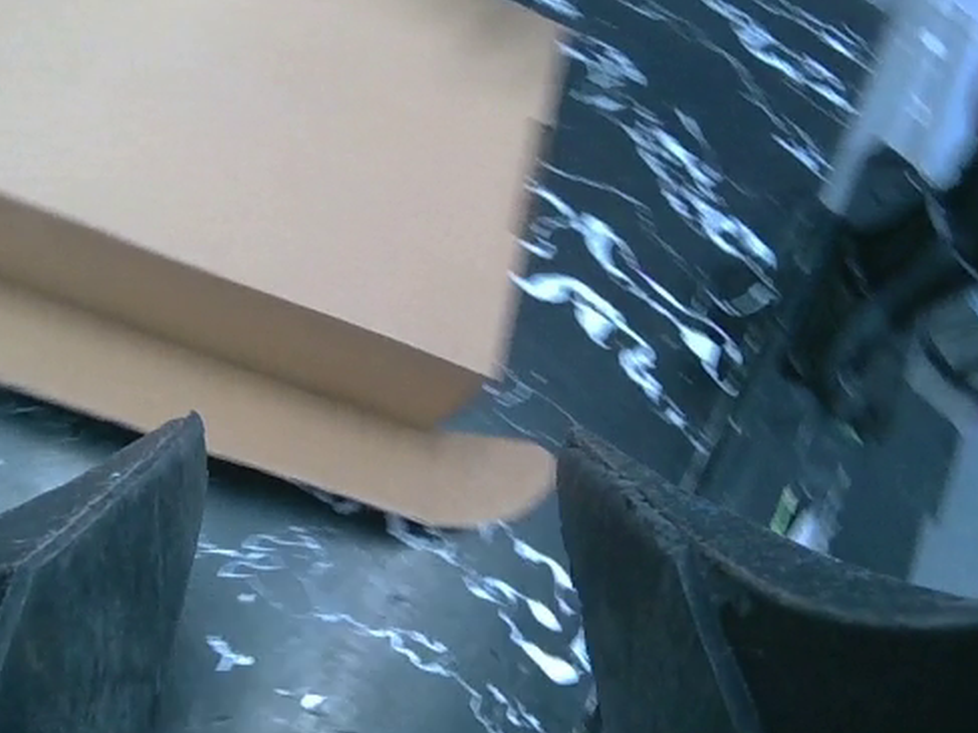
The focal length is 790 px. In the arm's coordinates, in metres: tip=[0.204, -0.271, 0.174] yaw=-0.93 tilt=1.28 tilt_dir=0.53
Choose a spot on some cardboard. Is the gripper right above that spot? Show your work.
Cardboard: at (131, 139)
Where the gripper would land: (231, 554)
Offset right in the picture ≈ -0.055 m
Offset up in the picture ≈ 0.125 m
Picture right, in the arm's axes = (cos(yaw), sin(yaw)) = (cos(-0.93), sin(-0.93)) = (0.598, -0.802)
Picture up, in the arm's axes = (-sin(yaw), cos(yaw)) = (0.802, 0.598)
Move = offset right × picture right + offset up × picture up = -0.055 × (0.598, -0.802) + 0.125 × (0.802, 0.598) = (0.067, 0.119) m
New position = tip + move = (0.204, -0.271) + (0.067, 0.119) = (0.271, -0.152) m
Length of the move = √(0.067² + 0.119²) = 0.137 m
Lined up (within 0.02 m)? 0.137 ≥ 0.02, so no
